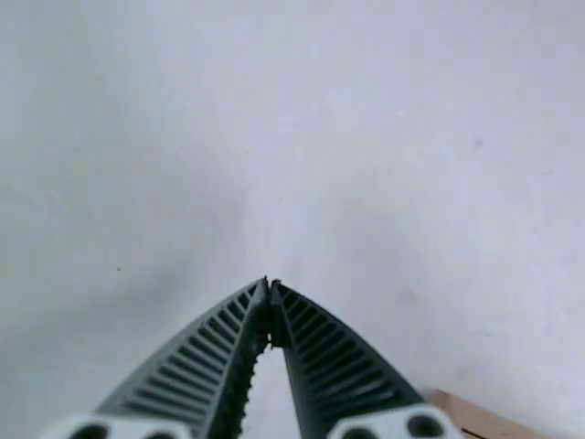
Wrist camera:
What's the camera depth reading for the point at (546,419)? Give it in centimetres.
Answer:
17.1
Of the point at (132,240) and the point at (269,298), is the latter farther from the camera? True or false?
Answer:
false
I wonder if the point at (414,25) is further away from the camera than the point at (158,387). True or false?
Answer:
true
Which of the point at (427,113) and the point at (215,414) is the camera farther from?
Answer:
point at (427,113)
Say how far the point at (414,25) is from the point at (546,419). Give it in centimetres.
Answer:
18.4
